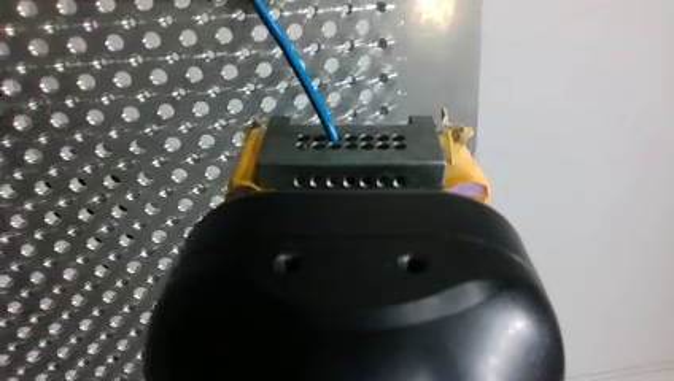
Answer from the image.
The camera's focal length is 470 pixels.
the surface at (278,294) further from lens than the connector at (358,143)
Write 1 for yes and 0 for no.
0
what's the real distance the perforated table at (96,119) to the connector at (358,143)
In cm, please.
Around 22.1cm
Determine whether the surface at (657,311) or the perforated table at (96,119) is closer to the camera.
The perforated table at (96,119)
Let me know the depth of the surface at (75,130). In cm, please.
Around 27.9cm
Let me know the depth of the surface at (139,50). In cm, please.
Around 26.8cm
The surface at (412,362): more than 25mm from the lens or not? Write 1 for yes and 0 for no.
1
